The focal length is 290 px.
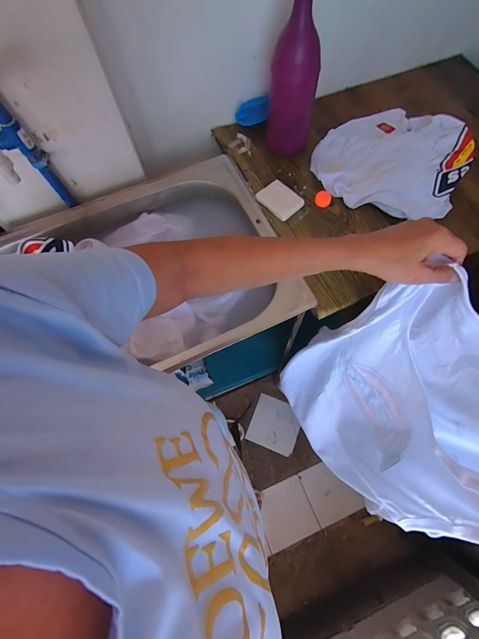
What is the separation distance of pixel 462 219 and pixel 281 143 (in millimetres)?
388

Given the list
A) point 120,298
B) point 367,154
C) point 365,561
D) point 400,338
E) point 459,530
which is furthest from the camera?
point 365,561

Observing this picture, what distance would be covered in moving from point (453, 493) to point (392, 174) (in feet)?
1.73

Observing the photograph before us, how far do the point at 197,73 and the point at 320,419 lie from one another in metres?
0.80

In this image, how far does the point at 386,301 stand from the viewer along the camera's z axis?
41.8 centimetres

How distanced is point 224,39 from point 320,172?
272mm

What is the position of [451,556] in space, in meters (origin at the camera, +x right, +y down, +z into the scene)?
(0.643, 0.718, 0.879)

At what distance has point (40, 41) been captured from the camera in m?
0.41

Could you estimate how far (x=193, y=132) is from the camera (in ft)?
2.27

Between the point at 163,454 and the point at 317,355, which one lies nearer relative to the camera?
the point at 163,454

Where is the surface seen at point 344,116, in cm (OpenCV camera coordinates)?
(25.1, -48.1, 69.5)

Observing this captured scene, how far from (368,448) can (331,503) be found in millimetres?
665

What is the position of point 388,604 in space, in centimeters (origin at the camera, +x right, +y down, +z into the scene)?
(45.7, 87.4, 89.3)

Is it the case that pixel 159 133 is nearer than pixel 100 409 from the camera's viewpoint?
No

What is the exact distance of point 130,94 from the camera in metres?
0.52

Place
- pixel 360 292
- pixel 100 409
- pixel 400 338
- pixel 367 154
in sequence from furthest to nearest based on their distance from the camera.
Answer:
pixel 367 154, pixel 360 292, pixel 400 338, pixel 100 409

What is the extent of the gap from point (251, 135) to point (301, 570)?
1.35m

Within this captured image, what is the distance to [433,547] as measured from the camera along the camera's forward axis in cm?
92.2

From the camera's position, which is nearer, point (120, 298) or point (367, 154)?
point (120, 298)

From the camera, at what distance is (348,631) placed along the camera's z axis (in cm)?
87.2

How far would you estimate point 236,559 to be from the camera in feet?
0.65

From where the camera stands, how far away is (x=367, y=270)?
0.33m

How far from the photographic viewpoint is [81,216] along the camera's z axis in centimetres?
60.0
